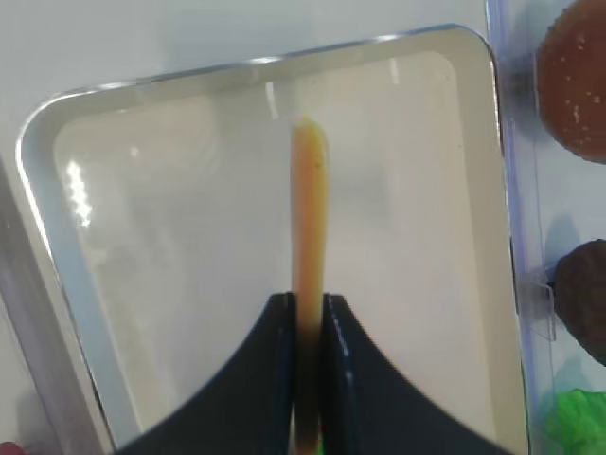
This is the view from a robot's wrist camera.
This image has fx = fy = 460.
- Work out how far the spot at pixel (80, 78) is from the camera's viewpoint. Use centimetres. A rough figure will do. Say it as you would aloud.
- twenty-three centimetres
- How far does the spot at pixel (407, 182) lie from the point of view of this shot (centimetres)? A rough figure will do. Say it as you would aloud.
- twenty-nine centimetres
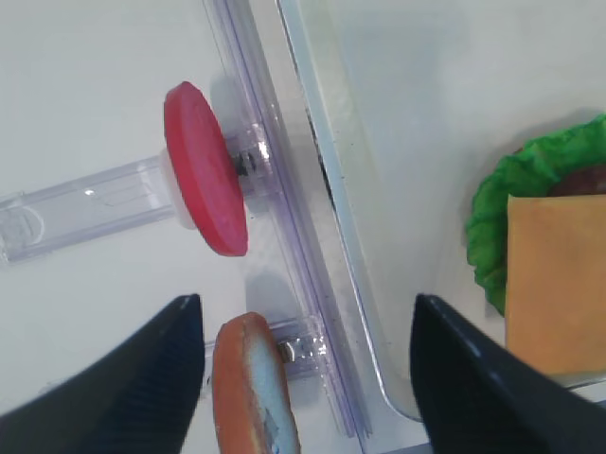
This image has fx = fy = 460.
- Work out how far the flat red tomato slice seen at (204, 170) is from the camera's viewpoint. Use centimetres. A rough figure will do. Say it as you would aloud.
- eighteen centimetres
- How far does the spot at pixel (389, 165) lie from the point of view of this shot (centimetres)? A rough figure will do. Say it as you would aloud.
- twenty-six centimetres
